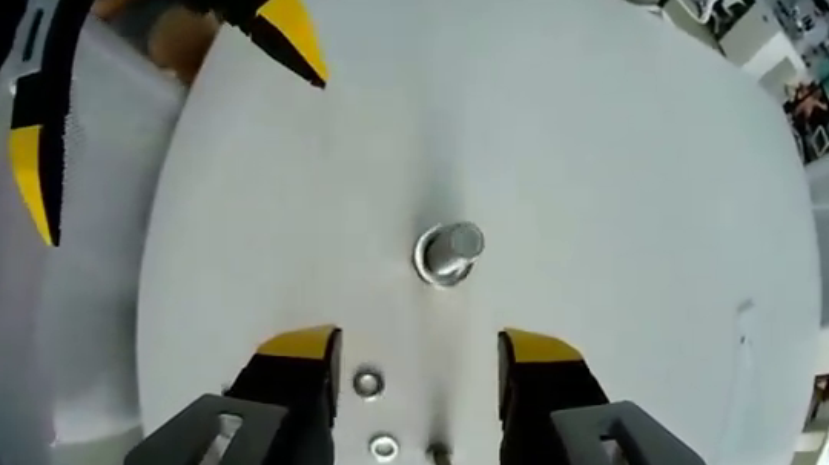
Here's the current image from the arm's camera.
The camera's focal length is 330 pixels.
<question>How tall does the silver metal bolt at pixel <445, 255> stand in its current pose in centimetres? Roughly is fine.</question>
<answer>7 centimetres</answer>
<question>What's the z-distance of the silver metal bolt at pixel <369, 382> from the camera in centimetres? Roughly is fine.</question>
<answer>17 centimetres</answer>
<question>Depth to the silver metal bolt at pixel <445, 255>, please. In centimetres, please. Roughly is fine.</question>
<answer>15 centimetres</answer>
